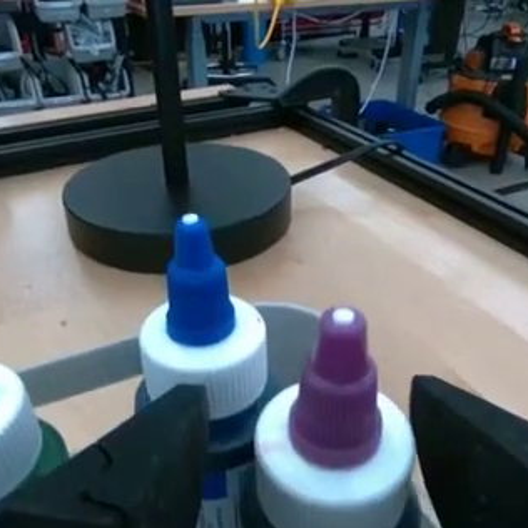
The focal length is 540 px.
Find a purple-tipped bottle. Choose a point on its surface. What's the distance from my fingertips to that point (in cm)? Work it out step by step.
Where the fingertips would meet: pixel (312, 395), depth ≈ 10.9 cm
Purple-tipped bottle: pixel (336, 438), depth ≈ 8.4 cm
Ahead = object depth - fingertip depth = 8.4 - 10.9 = -2.5 cm
Right of the fingertips ≈ 0.1 cm
Down from the fingertips ≈ 0.3 cm
Straight-line distance = √(ahead² + right² + down²) = √((-2.5)² + 0.1² + 0.3²) = 2.5 cm
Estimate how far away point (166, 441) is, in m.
0.076
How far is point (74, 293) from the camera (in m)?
0.303
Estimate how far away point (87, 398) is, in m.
0.236
